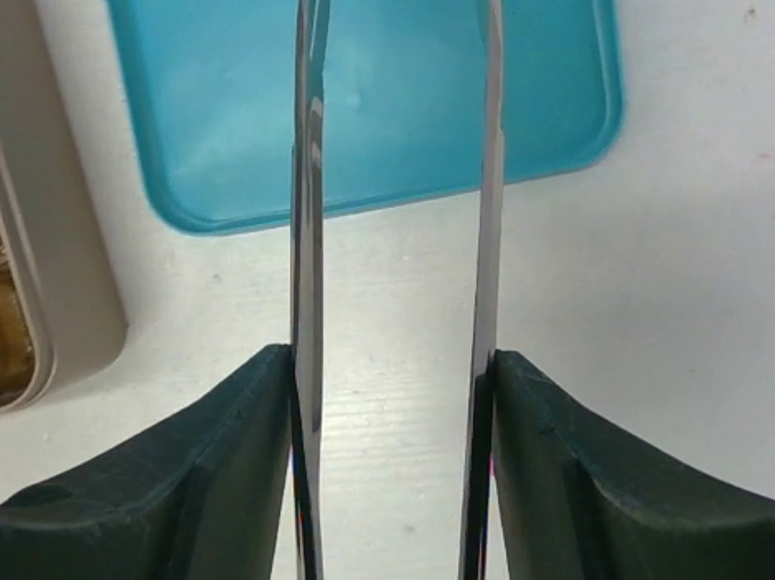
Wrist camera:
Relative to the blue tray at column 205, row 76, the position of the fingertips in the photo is lower.
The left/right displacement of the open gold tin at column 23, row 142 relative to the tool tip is 0.13 m left.
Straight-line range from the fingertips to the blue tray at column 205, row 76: 0.18 m.
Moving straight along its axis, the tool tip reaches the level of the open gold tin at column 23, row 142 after 0.12 m.
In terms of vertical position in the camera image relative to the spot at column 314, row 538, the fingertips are further up.
